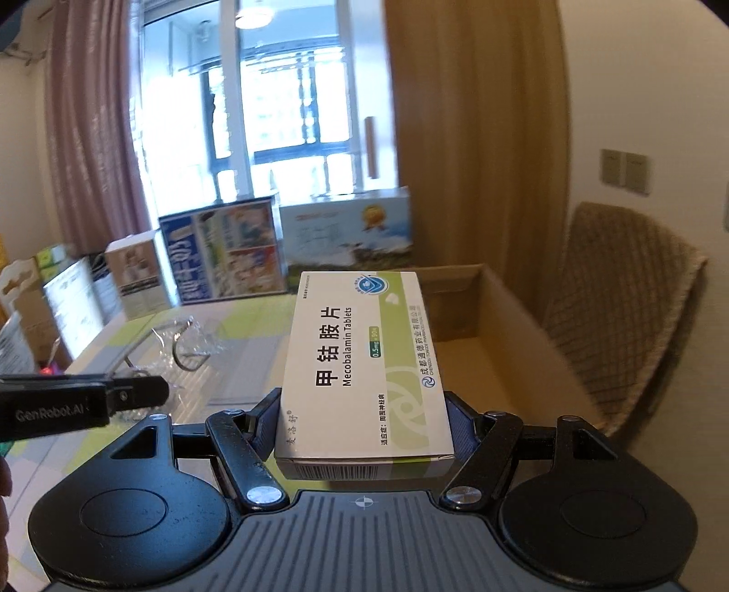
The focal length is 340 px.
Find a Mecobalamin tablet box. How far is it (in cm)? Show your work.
Pixel: (365, 364)
Edge pixels: (284, 368), (438, 367)
Apparent size = sqrt((438 - 284)**2 + (368 - 367)**2) = 154 px
Physical size ~ 6.2 cm
Distance from the camera = focal length * physical size / apparent size = 340 * 6.2 / 154 = 13.7 cm
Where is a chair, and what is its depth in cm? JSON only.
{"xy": [620, 310], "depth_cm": 58.2}
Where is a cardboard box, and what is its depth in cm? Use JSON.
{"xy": [497, 337], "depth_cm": 44.9}
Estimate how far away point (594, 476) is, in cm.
5.4
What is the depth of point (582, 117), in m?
0.643
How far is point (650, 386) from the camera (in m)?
0.533
